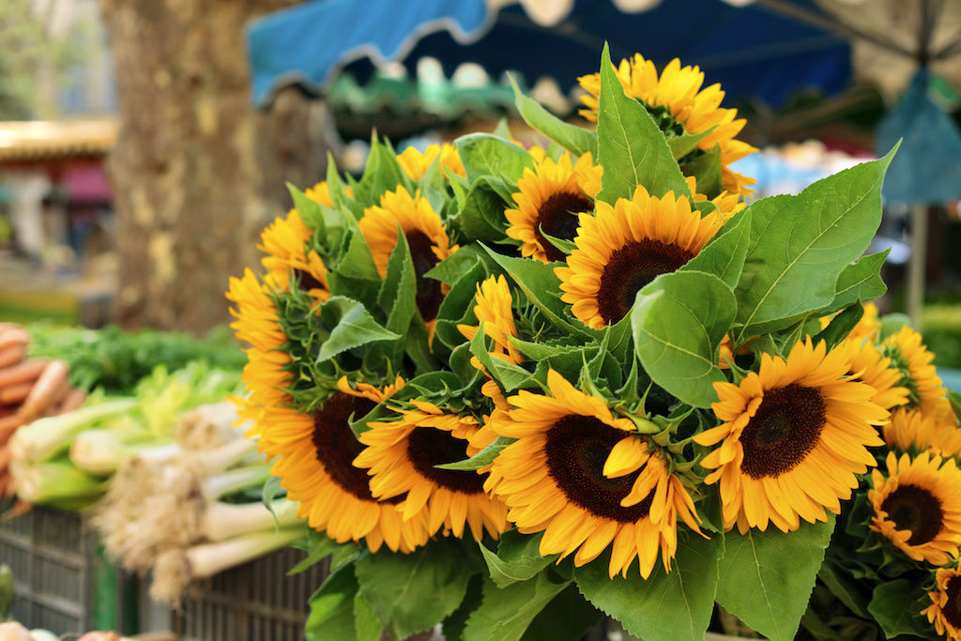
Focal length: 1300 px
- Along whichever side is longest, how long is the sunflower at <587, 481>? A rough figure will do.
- 15 cm, roughly.
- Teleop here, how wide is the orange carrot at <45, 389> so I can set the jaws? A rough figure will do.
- Around 3 cm, I'd say.
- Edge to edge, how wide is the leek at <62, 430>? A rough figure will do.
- I'd say 4 cm.
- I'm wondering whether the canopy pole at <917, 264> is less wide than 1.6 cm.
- no
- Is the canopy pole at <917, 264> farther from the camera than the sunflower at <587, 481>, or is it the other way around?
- The canopy pole lies farther out.
